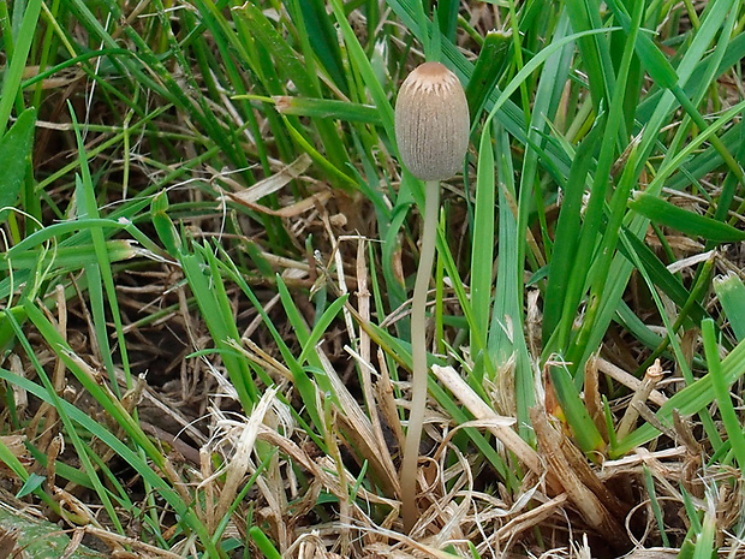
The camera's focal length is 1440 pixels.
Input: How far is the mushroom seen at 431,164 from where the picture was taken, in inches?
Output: approximately 8.8 in
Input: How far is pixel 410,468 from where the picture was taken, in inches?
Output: approximately 9.9 in
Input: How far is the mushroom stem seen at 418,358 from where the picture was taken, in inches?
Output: approximately 9.5 in
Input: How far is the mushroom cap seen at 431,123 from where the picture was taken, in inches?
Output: approximately 8.6 in
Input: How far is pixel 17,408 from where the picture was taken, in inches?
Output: approximately 11.3 in
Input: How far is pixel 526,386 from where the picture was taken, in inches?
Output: approximately 10.0 in
